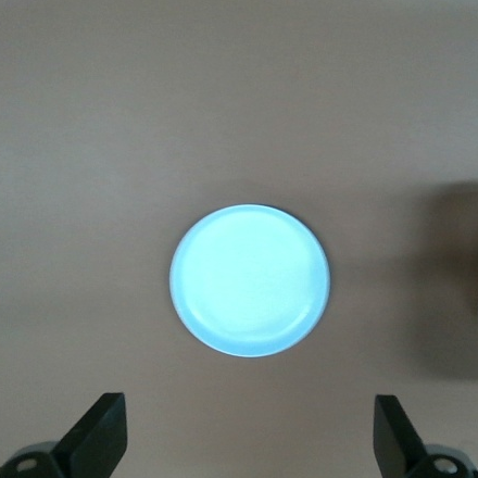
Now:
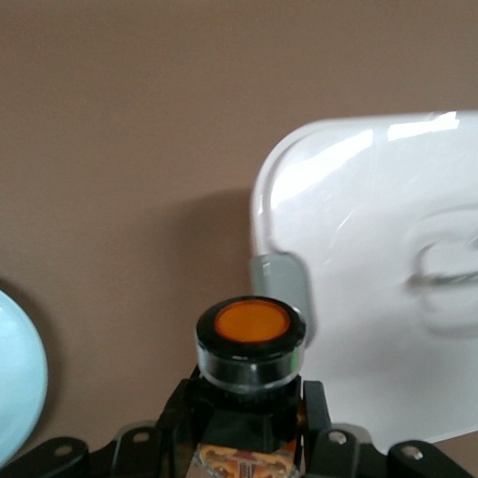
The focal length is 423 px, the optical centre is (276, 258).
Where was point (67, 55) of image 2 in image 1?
[384, 48]
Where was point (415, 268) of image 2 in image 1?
out of view
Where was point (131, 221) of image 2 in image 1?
[402, 191]
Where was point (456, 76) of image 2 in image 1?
out of view
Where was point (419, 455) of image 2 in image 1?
on the gripper
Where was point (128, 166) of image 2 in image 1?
[409, 147]
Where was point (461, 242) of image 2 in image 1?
out of view
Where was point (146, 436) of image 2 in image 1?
on the gripper
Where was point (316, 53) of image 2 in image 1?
out of view
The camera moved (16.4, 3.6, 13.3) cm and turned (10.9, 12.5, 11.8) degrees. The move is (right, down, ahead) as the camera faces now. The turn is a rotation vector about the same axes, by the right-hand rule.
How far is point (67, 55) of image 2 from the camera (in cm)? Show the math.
Same point in image 1: (384, 48)
Lens distortion: small
Corrected for the turn = (384, 48) rotated by (-10.9, -12.5, -11.8) degrees = (253, 137)
Disparity in x = 253 - 67 = 186 px
Pixels from centre = 253 - 276 = -23 px
Depth = (focal length * move right - pixels from centre * move ahead) / disparity = (423 * 16.4 - (-23) * 13.3) / 186 = (6937.2 - (-305.9)) / 186 = 7243.1 / 186 = 38.9 cm
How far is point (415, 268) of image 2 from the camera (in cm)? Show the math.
Same point in image 1: out of view, so can't triangulate
Depth by eye ~ 29.6 cm
